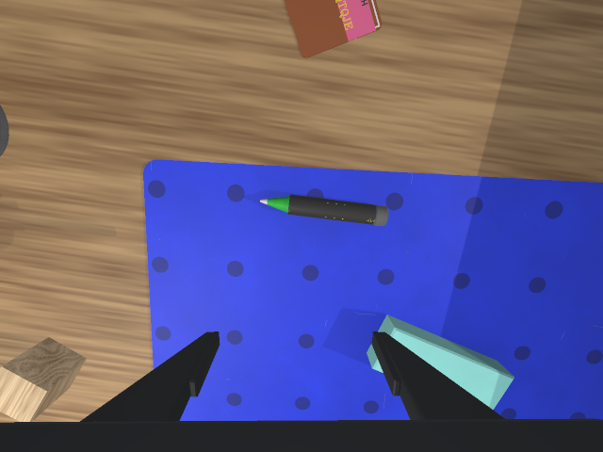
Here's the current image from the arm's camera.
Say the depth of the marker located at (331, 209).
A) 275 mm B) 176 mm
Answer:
B) 176 mm
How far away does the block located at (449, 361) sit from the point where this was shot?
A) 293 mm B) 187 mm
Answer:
B) 187 mm
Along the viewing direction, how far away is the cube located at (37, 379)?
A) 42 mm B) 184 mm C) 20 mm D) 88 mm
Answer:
B) 184 mm
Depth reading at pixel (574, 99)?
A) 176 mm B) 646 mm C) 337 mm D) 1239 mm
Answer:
A) 176 mm
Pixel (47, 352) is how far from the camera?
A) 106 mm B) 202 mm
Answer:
B) 202 mm
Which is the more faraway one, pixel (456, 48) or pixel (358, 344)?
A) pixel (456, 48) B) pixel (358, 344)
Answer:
B) pixel (358, 344)
